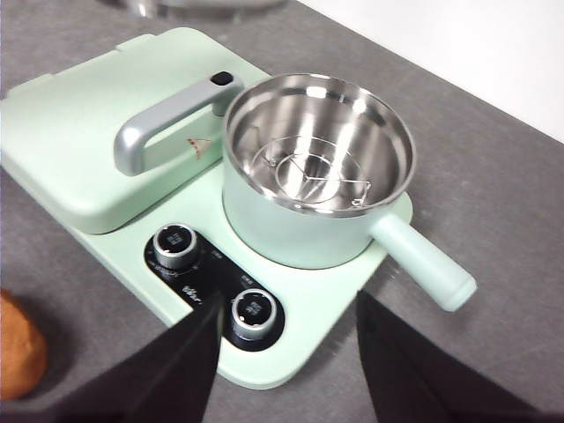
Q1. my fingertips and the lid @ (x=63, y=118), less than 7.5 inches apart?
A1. No

